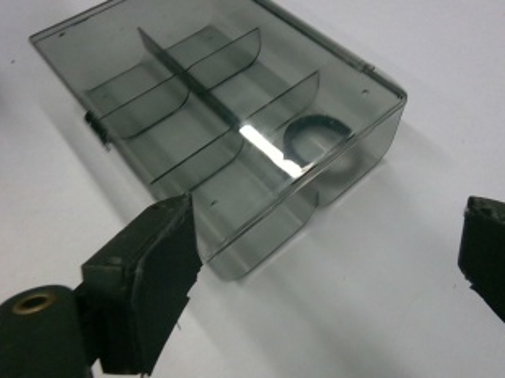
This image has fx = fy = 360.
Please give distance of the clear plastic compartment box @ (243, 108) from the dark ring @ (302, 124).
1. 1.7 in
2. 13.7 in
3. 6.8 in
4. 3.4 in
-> 1
